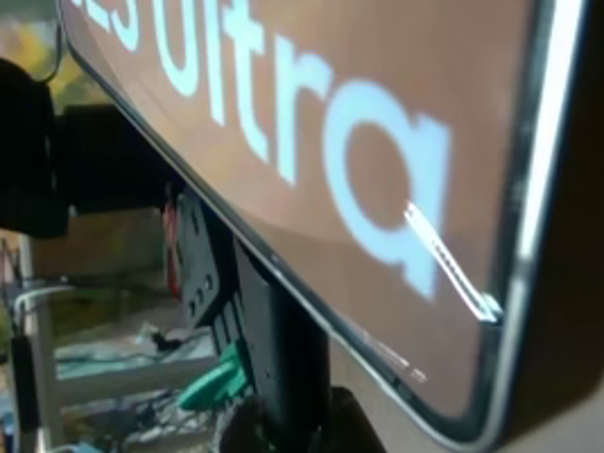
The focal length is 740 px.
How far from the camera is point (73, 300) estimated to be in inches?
63.42

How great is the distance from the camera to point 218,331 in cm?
40.9

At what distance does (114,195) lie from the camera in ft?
1.337

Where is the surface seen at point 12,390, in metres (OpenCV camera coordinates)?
(-0.603, 0.340, 1.519)

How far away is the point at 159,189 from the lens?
0.422 metres

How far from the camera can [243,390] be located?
0.379 meters

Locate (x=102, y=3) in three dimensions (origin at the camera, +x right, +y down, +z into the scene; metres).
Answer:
(-0.021, -0.023, 0.075)

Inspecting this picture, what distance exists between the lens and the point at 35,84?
38.8 centimetres

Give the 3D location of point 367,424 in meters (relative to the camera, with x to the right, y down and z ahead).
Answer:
(0.007, 0.022, 0.085)

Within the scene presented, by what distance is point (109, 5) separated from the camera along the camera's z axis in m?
0.073

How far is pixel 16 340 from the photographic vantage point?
4.937 feet

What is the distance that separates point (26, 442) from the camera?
145.0cm

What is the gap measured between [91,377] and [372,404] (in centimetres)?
135.9
